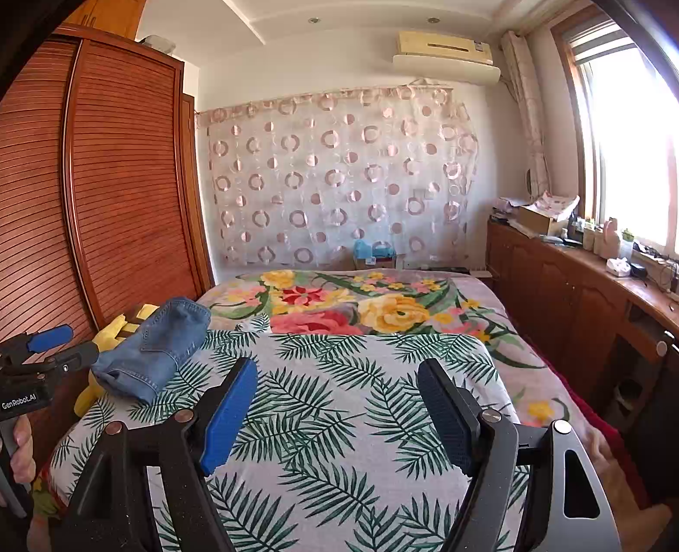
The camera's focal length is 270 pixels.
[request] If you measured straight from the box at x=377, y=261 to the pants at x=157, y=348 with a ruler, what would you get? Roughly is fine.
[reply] About 1.7 m.
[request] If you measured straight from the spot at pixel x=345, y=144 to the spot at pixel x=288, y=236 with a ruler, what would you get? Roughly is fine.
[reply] About 0.8 m.
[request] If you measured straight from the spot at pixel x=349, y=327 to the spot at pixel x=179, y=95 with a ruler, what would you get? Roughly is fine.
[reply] About 1.5 m.
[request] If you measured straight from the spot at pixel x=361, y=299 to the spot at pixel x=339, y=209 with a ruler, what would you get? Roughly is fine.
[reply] About 1.0 m.
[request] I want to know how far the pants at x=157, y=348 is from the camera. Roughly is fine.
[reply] Its depth is about 0.4 m.
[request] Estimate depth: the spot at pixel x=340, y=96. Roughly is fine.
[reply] The spot at pixel x=340, y=96 sits about 1.7 m away.
